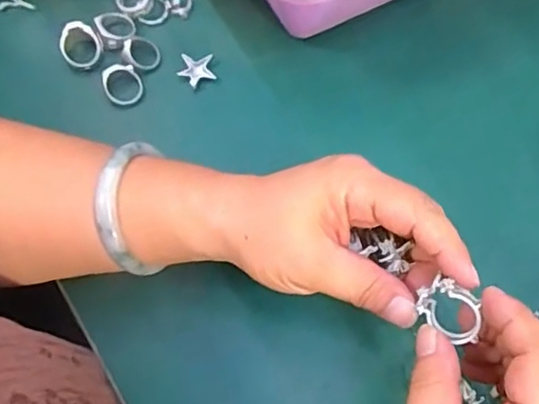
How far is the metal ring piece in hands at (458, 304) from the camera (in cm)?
25.2
